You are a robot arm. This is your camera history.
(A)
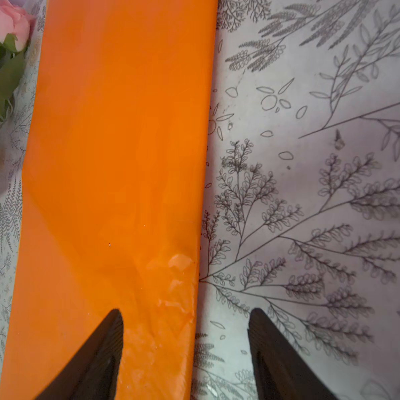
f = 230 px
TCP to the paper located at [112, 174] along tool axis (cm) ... 11.5
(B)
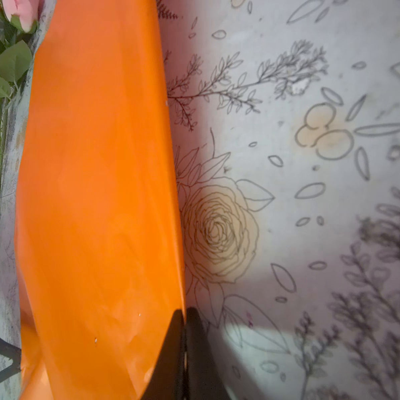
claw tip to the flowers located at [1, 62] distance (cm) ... 41.5
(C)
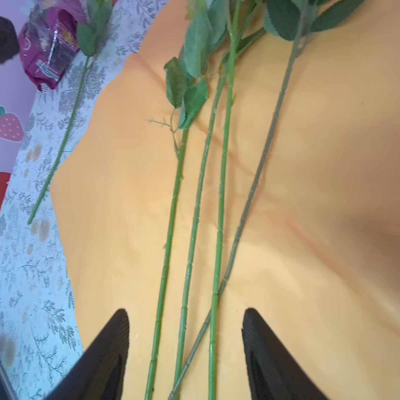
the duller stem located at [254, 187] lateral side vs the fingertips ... right
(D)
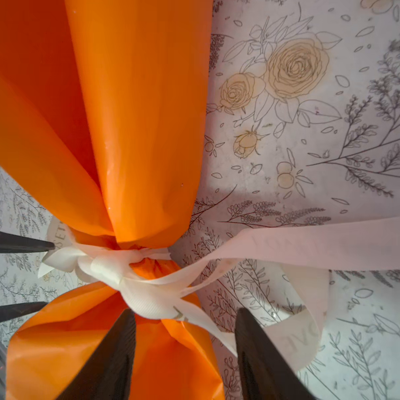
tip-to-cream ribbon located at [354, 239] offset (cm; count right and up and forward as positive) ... [9.9, 0.8, 4.2]
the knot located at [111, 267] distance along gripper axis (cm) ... 3.7
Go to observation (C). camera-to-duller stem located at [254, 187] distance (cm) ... 19.5
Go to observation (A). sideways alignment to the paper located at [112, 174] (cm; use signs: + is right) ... -5.9
